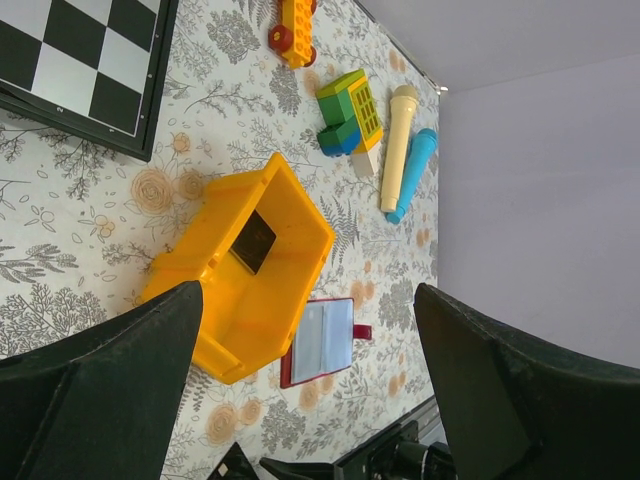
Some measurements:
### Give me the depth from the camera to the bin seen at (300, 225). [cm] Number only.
41.5

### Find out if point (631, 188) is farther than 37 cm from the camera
Yes

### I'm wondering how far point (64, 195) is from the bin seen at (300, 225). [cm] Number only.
21.5

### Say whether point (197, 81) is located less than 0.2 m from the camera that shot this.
No

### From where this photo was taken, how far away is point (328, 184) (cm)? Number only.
55.4

